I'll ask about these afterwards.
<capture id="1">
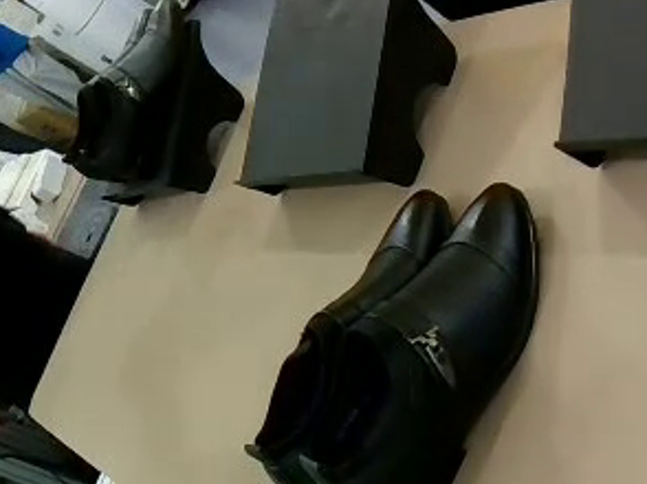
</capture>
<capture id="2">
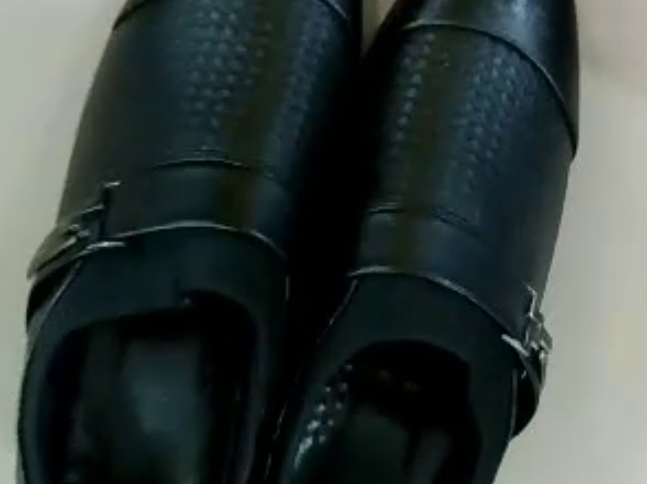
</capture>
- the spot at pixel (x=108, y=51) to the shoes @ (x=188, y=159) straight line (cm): 6.8
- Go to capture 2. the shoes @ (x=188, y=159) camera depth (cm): 22.1
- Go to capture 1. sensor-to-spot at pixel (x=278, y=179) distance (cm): 81.6
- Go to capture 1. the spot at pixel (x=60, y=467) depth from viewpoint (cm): 217.3
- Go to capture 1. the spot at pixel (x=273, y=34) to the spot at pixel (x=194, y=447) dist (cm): 46.3
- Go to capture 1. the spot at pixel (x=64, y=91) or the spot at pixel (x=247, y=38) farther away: spot at pixel (x=64, y=91)
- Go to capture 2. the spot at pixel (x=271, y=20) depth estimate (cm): 24.2
